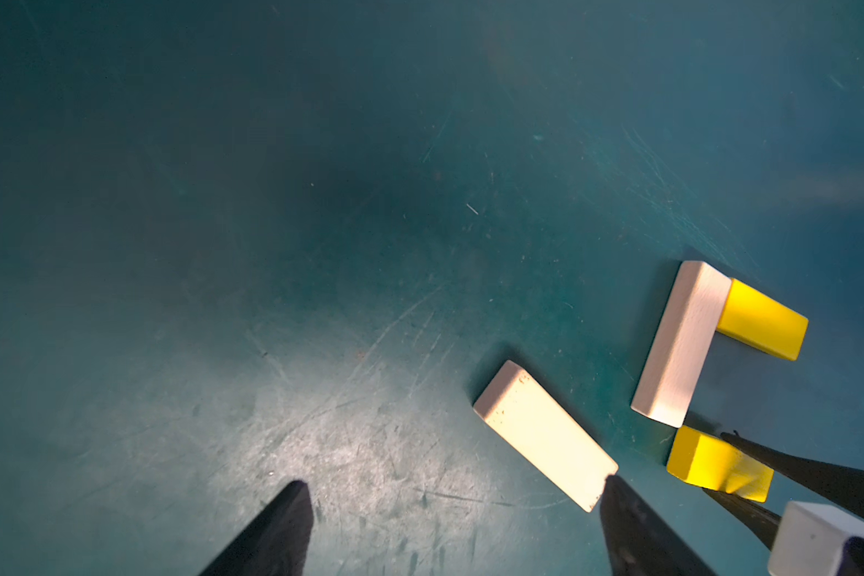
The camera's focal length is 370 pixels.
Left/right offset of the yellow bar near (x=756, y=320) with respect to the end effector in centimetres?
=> 18.5 centimeters to the right.
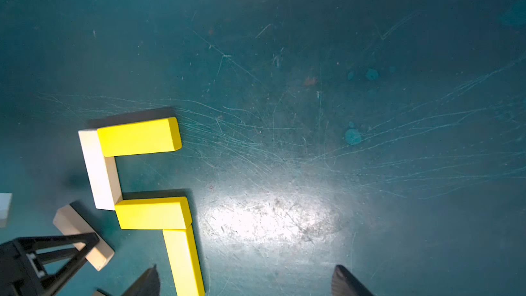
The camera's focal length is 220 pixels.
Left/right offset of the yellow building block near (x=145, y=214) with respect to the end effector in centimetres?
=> 10.4 centimeters to the left.
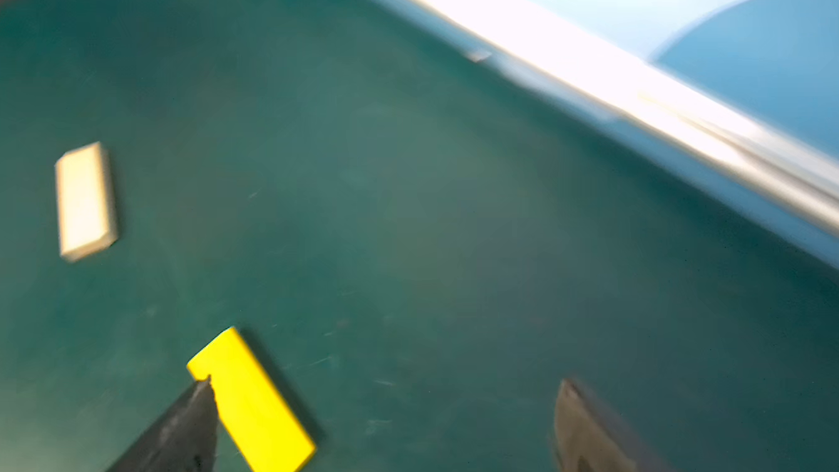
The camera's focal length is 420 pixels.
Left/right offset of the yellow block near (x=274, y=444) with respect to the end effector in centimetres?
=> 6.3 centimeters to the left.
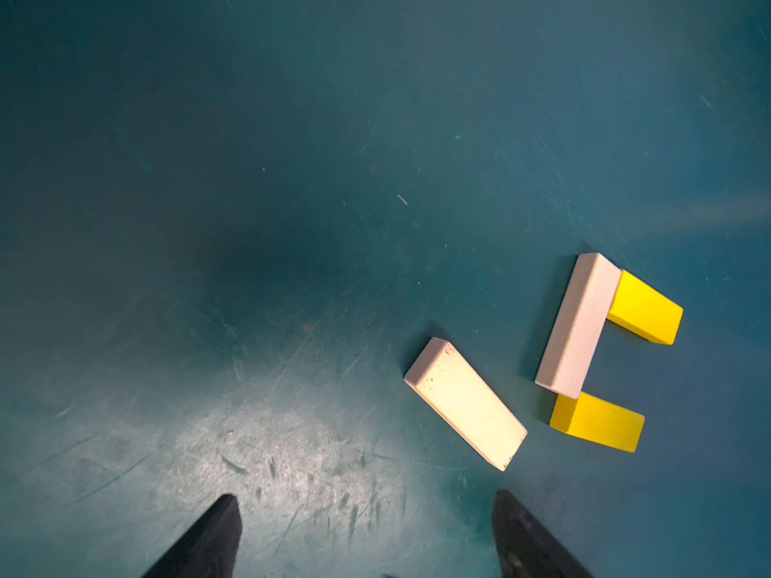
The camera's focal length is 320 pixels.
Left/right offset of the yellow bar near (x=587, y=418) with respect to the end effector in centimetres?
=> 15.0 centimeters to the right.
